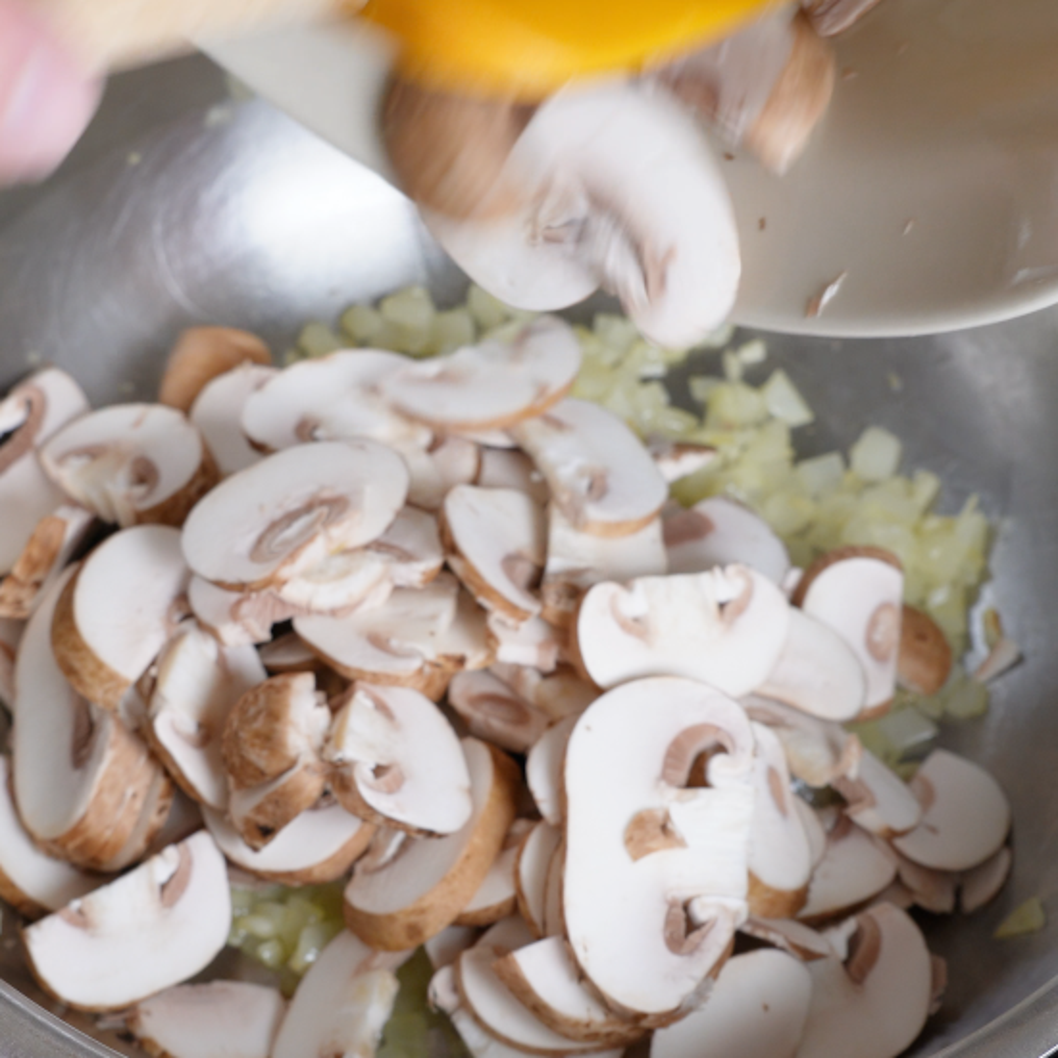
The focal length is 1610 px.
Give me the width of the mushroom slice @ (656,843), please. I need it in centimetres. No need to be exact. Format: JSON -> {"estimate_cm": 3}
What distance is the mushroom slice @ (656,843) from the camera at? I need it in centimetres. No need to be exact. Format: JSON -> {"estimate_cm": 25}
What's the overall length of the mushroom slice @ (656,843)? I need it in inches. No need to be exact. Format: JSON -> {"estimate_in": 2}
